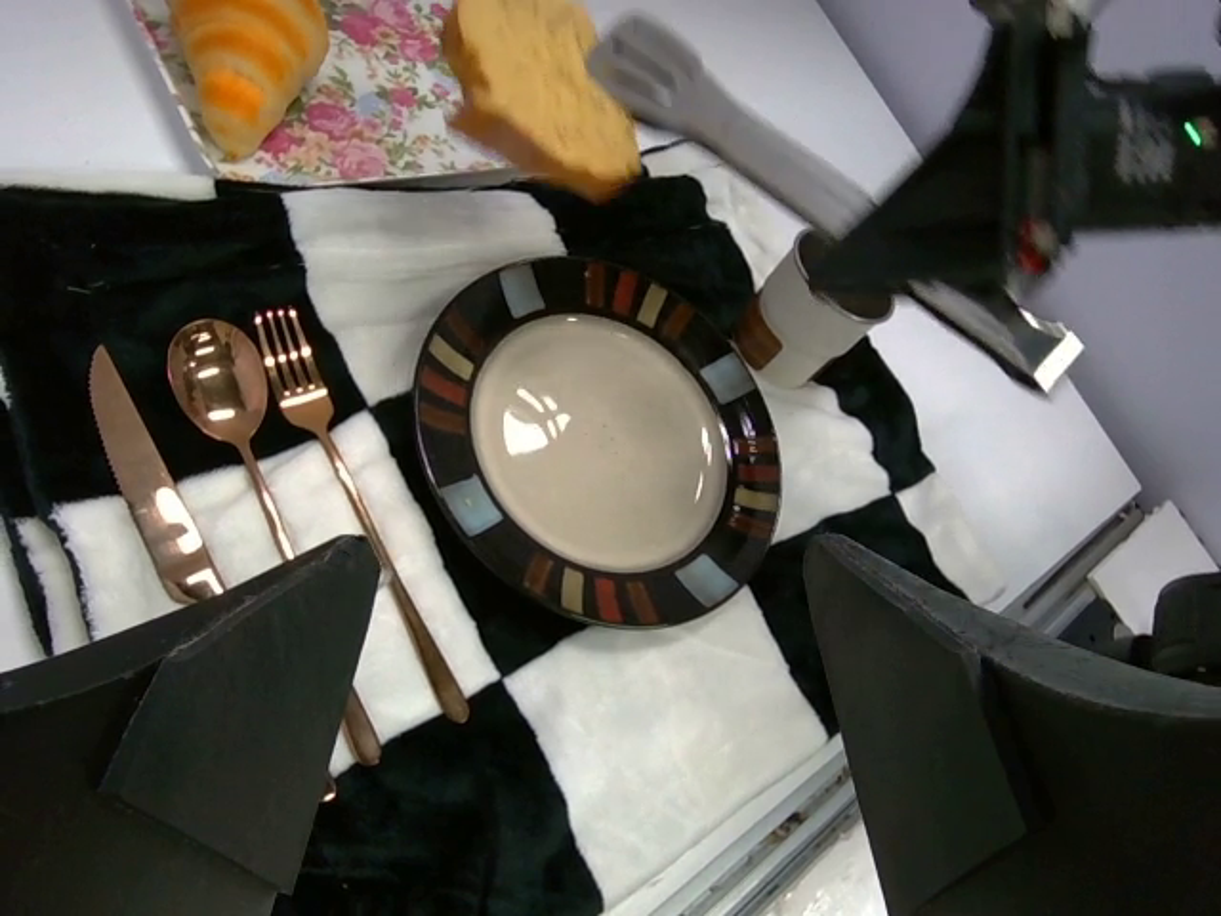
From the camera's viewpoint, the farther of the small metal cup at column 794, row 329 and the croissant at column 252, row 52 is the small metal cup.
